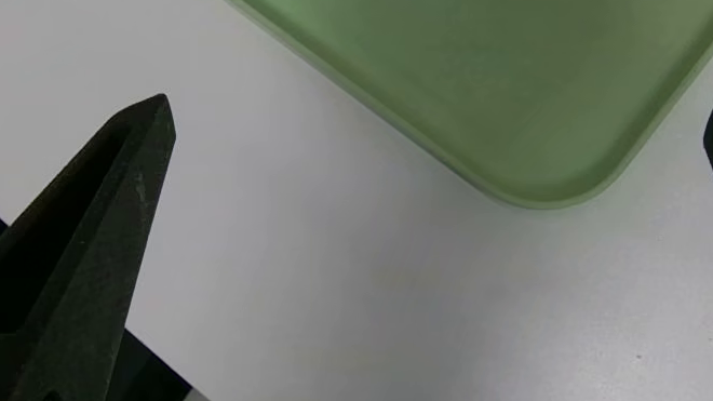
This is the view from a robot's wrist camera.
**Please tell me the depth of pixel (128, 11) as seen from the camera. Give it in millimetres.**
300 mm

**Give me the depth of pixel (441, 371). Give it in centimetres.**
28 cm

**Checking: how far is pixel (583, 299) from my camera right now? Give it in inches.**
10 in

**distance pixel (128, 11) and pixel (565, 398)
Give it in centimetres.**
24 cm

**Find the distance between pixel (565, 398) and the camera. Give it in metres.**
0.27 m

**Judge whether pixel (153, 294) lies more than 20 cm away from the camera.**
yep

